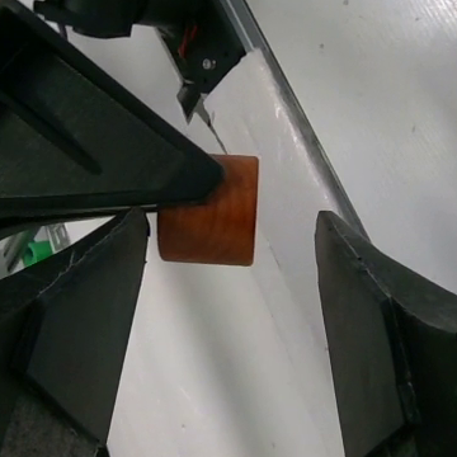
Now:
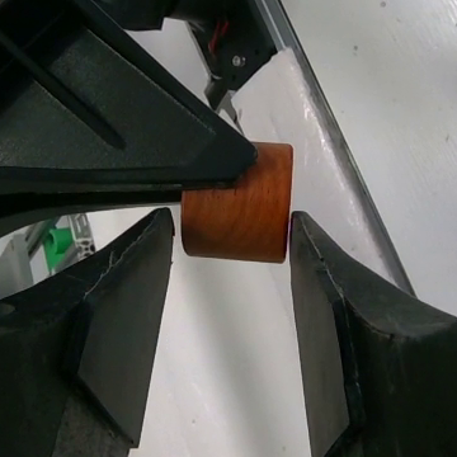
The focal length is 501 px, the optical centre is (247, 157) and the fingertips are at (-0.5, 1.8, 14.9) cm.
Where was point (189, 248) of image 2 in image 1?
[166, 254]
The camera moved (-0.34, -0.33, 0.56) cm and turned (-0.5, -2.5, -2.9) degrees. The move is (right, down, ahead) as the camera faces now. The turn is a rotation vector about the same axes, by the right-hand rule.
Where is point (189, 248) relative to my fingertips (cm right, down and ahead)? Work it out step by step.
Match in image 1: (166, 254)
Lens distortion: small
Corrected for the turn = (166, 254) rotated by (0.5, 2.5, 2.9) degrees = (184, 245)
Disparity in x = 184 - 189 = -5 px, too small to triangulate
Depth by eye: about 14.6 cm
Right of the camera = (x - centre x) * depth / focal length = (189 - 247) * 14.6 / 501 = -1.7 cm
Down from the camera = (y - centre y) * depth / focal length = (248 - 157) * 14.6 / 501 = 2.7 cm
From the fingertips = (right, down, depth) - fingertips = (-1.7, 2.7, 14.6) - (-0.5, 1.8, 14.9) = (-1.2, 0.9, -0.3) cm
Between the fingers? yes
